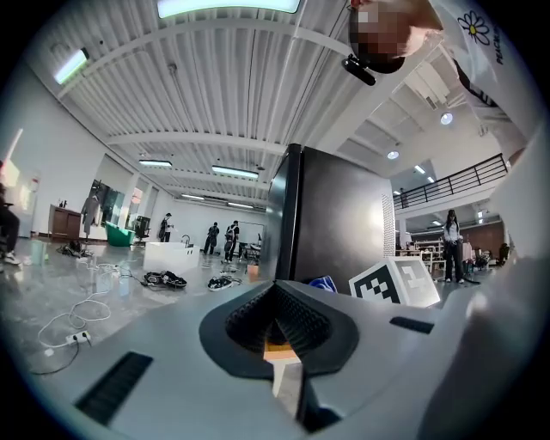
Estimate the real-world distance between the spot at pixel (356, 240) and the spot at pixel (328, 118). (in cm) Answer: About 227.5 cm apart.
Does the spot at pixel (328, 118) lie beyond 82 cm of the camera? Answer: yes
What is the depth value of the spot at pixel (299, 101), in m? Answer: Depth: 1.504 m.
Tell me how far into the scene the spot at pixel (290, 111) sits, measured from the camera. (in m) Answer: I'd say 1.701 m.
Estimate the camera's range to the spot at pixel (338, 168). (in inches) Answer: Around 12.9 in.
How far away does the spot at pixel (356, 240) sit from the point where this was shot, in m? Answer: 0.297 m from the camera.
